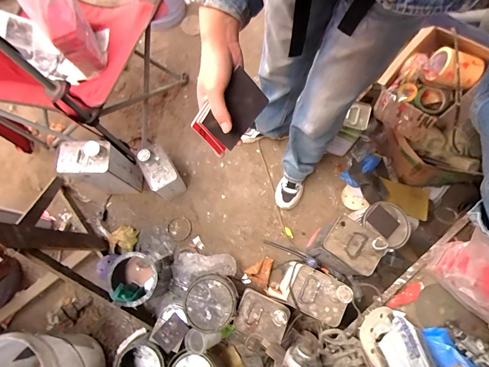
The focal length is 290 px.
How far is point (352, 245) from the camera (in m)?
0.933
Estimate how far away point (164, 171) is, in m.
1.069
